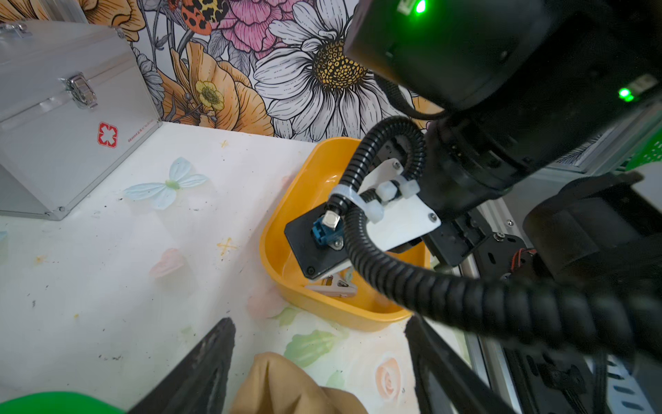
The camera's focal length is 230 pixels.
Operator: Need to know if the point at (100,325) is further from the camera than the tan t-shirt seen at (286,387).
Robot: yep
